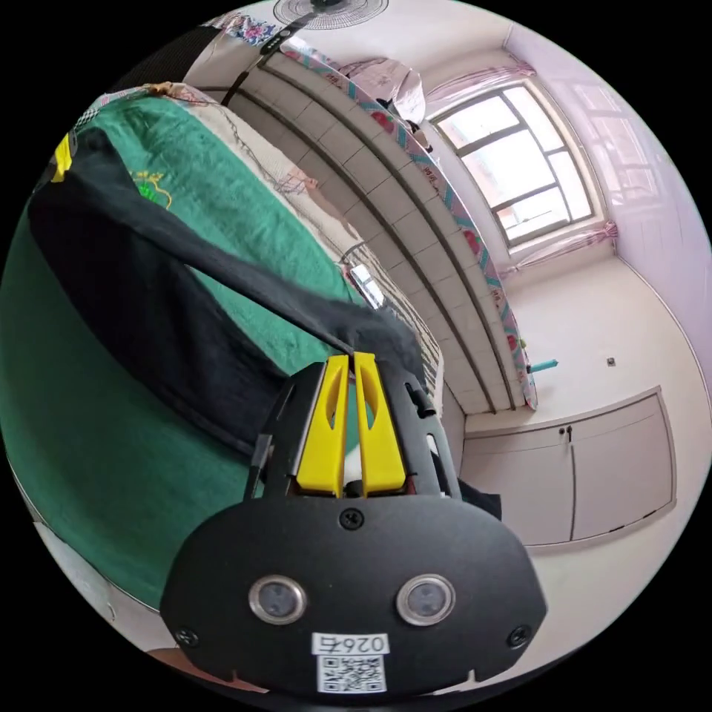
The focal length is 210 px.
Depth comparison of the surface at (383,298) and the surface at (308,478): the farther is the surface at (383,298).
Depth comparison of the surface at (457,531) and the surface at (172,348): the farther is the surface at (172,348).
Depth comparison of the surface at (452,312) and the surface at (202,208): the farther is the surface at (452,312).
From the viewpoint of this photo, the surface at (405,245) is 112.6 cm away.
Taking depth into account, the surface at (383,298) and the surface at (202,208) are 51.3 cm apart.
